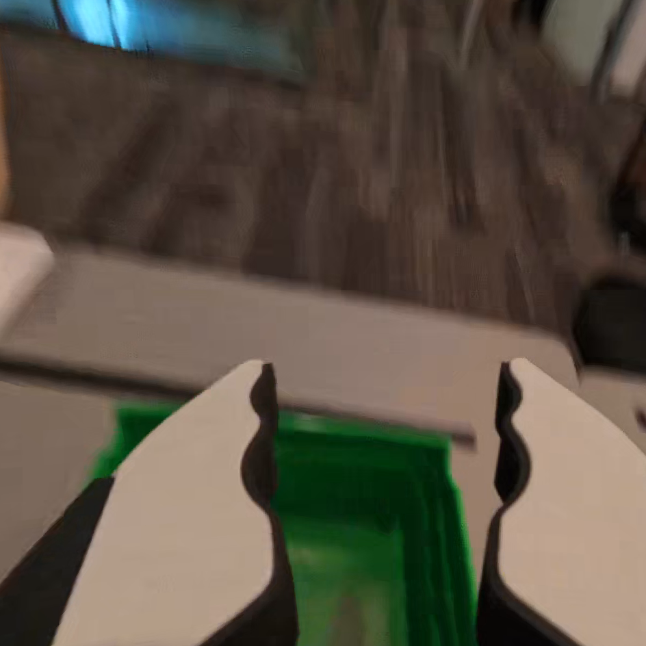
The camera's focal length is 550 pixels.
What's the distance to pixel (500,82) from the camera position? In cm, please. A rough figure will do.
349 centimetres
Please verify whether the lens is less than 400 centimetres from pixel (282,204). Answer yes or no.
yes
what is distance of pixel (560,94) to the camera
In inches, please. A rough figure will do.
138 inches
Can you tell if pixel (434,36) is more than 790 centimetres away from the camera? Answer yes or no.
no
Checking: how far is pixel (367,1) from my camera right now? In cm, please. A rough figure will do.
428 centimetres
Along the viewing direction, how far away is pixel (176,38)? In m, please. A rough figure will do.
3.05 metres
